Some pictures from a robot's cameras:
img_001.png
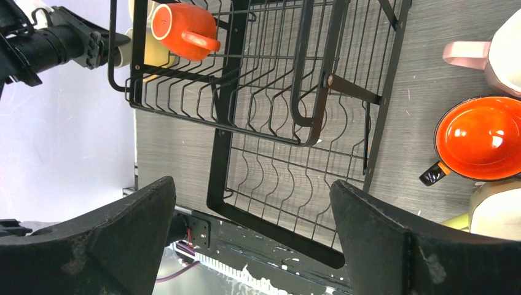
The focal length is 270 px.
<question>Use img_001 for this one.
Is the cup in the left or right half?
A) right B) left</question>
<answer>A) right</answer>
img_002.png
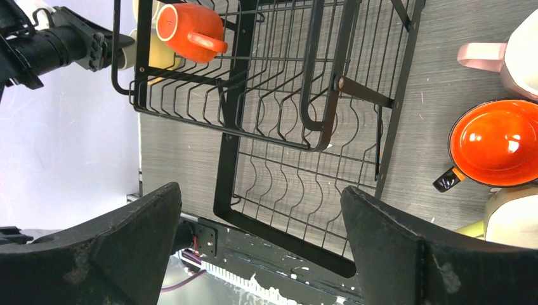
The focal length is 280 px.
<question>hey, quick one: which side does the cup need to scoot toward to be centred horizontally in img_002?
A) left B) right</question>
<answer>A) left</answer>
